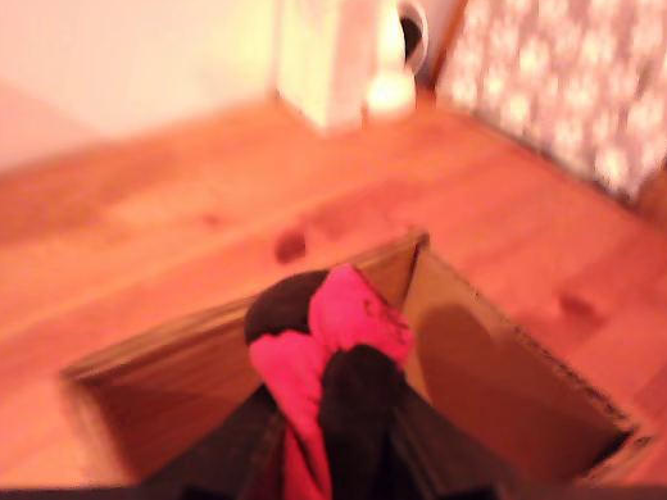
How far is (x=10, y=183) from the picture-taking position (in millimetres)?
500

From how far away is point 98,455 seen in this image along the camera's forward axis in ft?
0.55

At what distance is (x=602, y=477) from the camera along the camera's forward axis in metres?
0.17

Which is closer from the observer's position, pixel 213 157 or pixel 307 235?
pixel 307 235

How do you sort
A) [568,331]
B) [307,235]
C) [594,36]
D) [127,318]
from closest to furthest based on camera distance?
1. [127,318]
2. [568,331]
3. [307,235]
4. [594,36]

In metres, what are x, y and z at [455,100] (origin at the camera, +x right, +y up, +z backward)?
(0.146, 0.179, -0.700)

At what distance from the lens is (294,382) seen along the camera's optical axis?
97 mm

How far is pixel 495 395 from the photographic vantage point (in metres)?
0.23

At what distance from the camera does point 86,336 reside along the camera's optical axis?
393 mm

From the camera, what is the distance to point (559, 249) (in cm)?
51.9

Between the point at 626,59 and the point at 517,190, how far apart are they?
0.528ft

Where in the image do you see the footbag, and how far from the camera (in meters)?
(323, 344), 0.099 meters

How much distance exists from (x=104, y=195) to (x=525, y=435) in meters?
0.41

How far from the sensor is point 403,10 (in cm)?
60.2

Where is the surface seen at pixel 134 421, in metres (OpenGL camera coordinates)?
(-0.071, -0.061, -0.203)

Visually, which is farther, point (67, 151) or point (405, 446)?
point (67, 151)

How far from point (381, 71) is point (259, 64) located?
13.1cm

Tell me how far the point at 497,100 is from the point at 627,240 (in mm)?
222
